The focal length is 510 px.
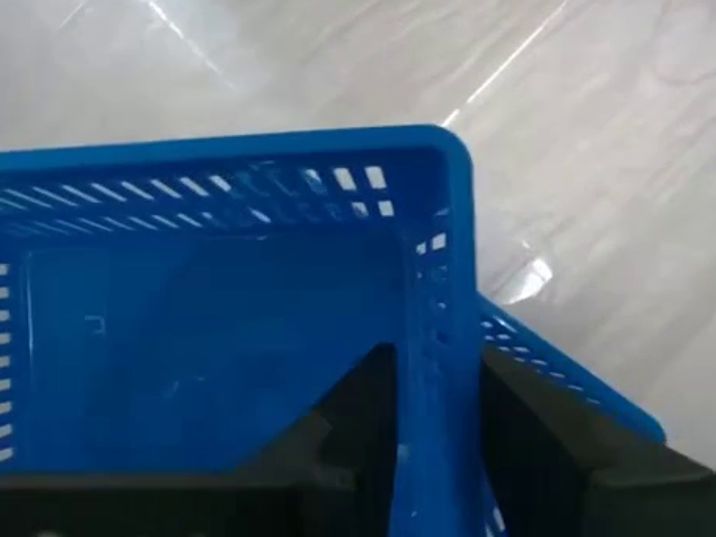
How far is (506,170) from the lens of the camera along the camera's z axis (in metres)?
0.22

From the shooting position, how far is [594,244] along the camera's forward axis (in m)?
0.21

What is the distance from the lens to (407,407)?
177 mm

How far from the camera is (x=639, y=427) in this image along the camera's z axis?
0.15 metres

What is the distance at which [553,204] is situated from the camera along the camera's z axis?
21.6 centimetres

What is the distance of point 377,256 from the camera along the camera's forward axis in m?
0.18

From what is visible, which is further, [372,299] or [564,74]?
[564,74]

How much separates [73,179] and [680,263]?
22.2 centimetres

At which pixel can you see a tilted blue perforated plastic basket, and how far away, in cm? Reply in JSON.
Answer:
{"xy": [182, 319], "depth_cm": 18.4}

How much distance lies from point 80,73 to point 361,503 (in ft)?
0.84

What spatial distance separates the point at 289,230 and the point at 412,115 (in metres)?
0.09

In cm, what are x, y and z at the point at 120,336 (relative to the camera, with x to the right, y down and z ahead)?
(-8.4, 2.4, 18.6)

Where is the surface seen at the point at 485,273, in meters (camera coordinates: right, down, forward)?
(0.056, 0.002, 0.219)

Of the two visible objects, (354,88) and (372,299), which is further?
(354,88)

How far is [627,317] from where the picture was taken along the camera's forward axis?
0.21m

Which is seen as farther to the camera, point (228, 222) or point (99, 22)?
point (99, 22)

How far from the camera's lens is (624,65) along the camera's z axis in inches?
8.39

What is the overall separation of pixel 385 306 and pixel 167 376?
81 mm
